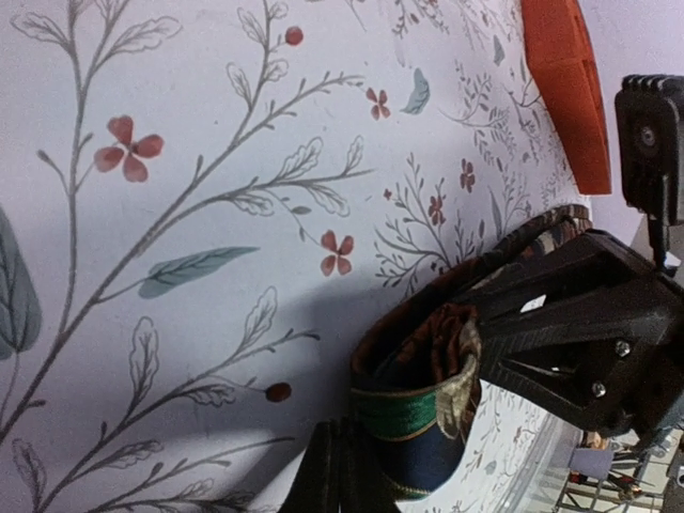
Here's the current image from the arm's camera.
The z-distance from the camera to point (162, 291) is 7.0 centimetres.
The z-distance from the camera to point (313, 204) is 9.8 centimetres.
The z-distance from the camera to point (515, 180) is 21.7 centimetres.
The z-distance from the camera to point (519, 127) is 22.9 centimetres.
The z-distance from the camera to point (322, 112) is 10.0 centimetres.
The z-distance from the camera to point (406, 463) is 8.2 centimetres.
